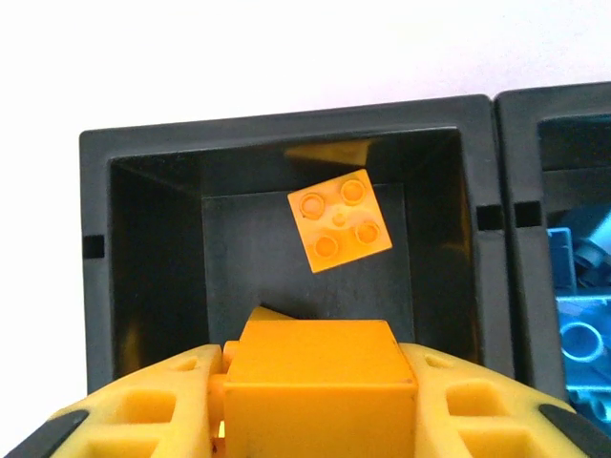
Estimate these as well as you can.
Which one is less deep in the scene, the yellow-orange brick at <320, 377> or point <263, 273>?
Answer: I'd say the yellow-orange brick at <320, 377>.
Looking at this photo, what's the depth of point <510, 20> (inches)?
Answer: Around 7.0 in.
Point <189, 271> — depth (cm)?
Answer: It's roughly 16.5 cm from the lens.
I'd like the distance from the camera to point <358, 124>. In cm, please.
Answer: Point <358, 124> sits about 10.8 cm away.
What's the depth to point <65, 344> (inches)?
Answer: That's 7.4 in.
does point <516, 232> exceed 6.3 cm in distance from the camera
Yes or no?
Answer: Yes.
